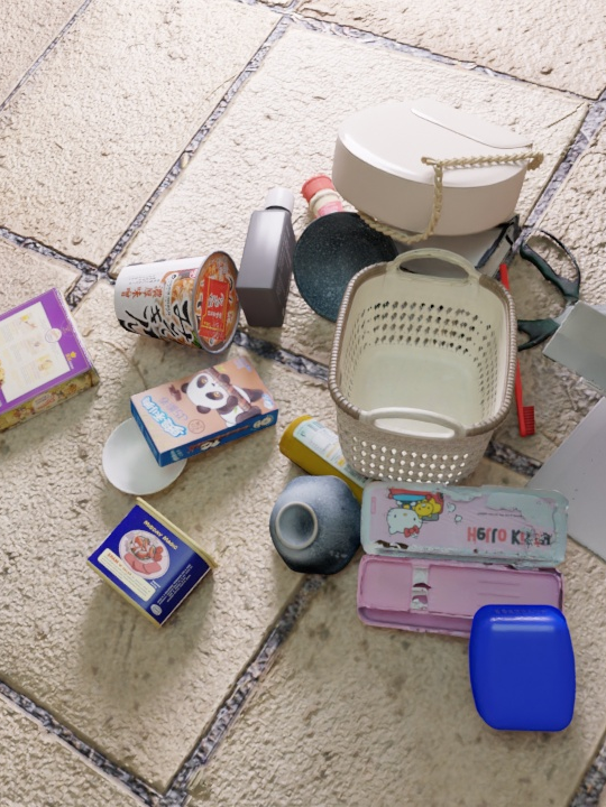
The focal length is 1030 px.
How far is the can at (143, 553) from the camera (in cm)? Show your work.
Endpoints: (112, 530), (191, 593)
True size ≈ 11.0 cm
Apparent size = √((191 − 112)² + (593 − 530)²) = 101 px
Distance from the camera = focal length × true size / apparent size = 1030 × 11.0 / 101 = 112.2 cm
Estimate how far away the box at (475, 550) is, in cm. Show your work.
Endpoints: (360, 559), (564, 559)
True size ≈ 20.4 cm
Apparent size = 564 − 360 = 204 px
Distance from the camera = focal length × true size / apparent size = 1030 × 20.4 / 204 = 103.0 cm
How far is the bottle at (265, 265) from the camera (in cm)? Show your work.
Endpoints: (273, 187), (259, 327)
True size ≈ 17.3 cm
Apparent size = √((273 − 259)² + (327 − 187)²) = 141 px
Distance from the camera = focal length × true size / apparent size = 1030 × 17.3 / 141 = 126.4 cm
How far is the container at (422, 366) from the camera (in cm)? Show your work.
Endpoints: (426, 247), (426, 483)
True size ≈ 24.8 cm
Apparent size = 483 − 247 = 236 px
Distance from the camera = focal length × true size / apparent size = 1030 × 24.8 / 236 = 108.2 cm
